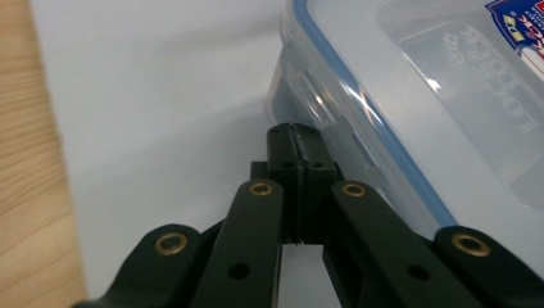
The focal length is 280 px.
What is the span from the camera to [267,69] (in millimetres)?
166

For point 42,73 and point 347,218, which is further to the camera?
point 42,73

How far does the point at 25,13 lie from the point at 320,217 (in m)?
0.18

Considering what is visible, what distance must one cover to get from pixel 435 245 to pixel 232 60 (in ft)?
0.45

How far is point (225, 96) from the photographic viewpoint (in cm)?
15.4

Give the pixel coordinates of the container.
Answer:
(411, 109)

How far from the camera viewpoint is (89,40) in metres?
0.15

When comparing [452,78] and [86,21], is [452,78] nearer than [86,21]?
No

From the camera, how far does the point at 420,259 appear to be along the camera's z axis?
53mm

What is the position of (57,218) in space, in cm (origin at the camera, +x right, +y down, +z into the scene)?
(-9.5, 2.9, 12.2)

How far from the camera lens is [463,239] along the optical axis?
0.200ft

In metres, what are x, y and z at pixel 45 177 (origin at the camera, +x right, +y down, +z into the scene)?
(-0.103, 0.011, 0.126)

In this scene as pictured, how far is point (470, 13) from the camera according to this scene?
21.3cm

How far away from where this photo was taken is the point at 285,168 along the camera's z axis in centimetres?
8.4

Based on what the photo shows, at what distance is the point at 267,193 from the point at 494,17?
0.26 meters

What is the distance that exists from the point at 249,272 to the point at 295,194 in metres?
0.04

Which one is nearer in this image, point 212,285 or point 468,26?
point 212,285

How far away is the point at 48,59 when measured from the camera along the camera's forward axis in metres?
0.14
